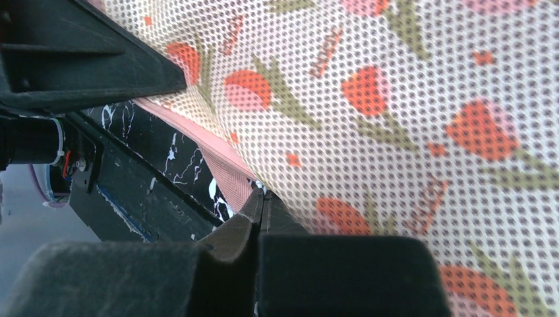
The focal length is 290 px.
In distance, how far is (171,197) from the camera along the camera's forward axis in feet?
0.909

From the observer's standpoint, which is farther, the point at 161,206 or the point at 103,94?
the point at 161,206

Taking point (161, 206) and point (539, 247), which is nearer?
point (539, 247)

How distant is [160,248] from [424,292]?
0.097ft

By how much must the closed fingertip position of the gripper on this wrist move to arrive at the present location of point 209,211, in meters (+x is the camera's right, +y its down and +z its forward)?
(-0.054, 0.026, 0.099)

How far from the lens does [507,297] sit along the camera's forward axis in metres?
0.092

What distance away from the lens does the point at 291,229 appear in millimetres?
89

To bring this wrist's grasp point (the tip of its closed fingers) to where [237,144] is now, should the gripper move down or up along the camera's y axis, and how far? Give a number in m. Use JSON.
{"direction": "up", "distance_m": 0.025}

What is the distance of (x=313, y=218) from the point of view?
0.117 metres

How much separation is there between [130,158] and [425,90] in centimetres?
31.0

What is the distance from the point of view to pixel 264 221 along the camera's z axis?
9.8 centimetres

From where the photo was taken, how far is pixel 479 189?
0.317ft

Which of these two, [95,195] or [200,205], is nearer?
[200,205]

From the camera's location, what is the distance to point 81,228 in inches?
15.07

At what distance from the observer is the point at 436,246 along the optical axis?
10.1 cm

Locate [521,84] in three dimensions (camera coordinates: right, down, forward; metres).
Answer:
(0.079, -0.025, 0.093)

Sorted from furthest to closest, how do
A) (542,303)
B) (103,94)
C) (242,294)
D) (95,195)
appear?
(95,195), (103,94), (542,303), (242,294)

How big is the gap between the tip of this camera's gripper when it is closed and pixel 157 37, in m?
0.108

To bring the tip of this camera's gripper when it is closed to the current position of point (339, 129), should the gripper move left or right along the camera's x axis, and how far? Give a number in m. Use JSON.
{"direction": "right", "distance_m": 0.032}

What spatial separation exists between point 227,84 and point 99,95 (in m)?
0.067

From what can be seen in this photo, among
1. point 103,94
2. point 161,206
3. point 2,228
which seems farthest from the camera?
point 2,228

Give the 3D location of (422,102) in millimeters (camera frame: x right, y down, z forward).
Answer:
(53, -22, 105)

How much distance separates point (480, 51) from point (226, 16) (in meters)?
0.113

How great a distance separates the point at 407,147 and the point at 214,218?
180 millimetres

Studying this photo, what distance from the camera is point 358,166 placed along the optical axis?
113mm

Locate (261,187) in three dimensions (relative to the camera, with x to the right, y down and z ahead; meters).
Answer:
(-0.009, 0.012, 0.139)

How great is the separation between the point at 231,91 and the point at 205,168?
0.393 ft
